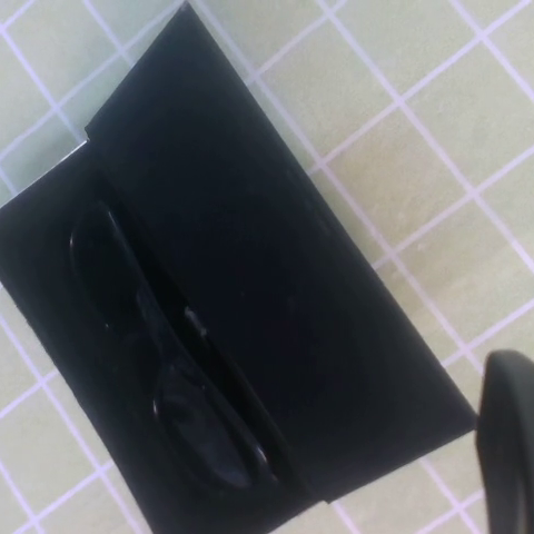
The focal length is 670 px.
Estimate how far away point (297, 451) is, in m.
0.244
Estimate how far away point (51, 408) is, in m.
0.304
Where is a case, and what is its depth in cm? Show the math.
Pixel: (280, 302)
Endpoints: (83, 143), (333, 500)
Size in pixels = sqrt((333 - 83)**2 + (500 - 143)**2) = 436 px
Physical size ~ 16.6 cm
Depth = focal length * physical size / size in pixels = 670 * 16.6 / 436 = 25.5 cm
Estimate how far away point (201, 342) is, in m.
0.255
